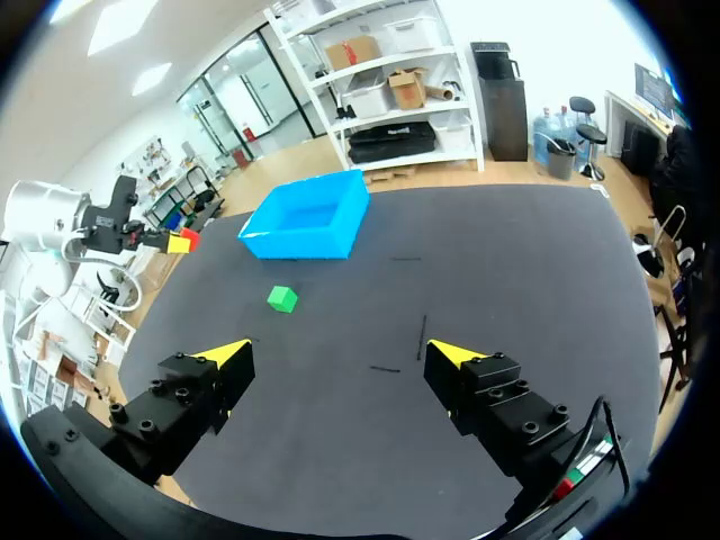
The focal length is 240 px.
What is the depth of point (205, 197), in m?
3.174
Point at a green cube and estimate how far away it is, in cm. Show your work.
Pixel: (284, 298)
Endpoints: (270, 292), (295, 305)
Size in pixels = sqrt((295 - 270)**2 + (305 - 292)**2) = 28 px
Real size ~ 4.4 cm
Depth = focal length * real size / size in pixels = 240 * 4.4 / 28 = 37.7 cm
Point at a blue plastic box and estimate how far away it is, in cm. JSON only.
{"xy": [308, 218], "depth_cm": 51.0}
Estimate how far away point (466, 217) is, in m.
0.349
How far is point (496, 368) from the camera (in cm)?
6.5
